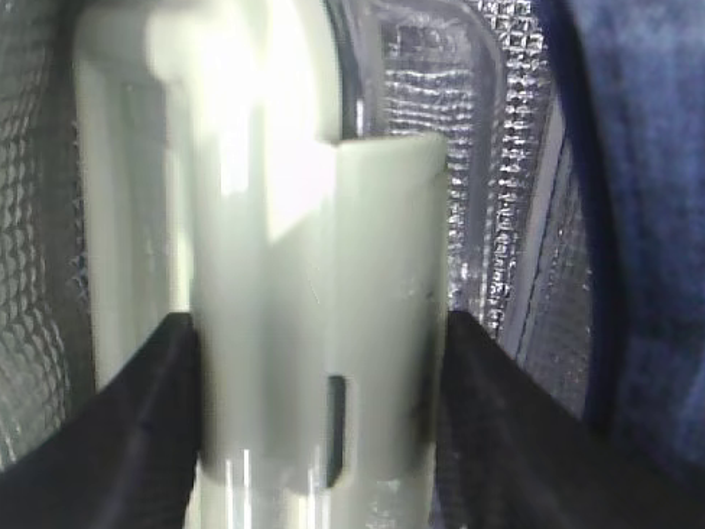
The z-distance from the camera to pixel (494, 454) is 8.5 centimeters.
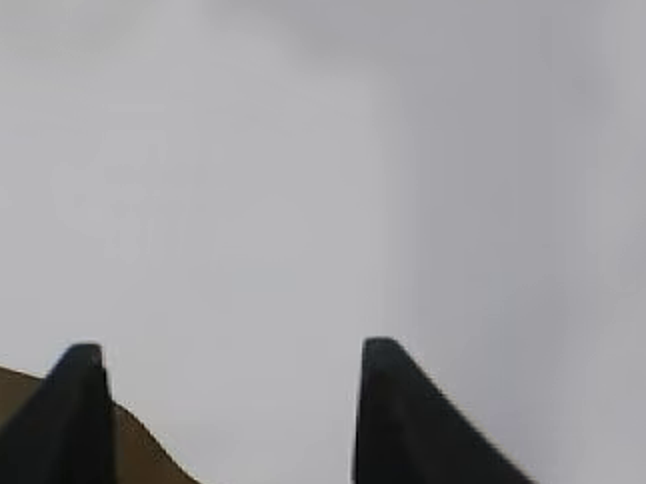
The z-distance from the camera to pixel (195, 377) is 43.4 centimeters.
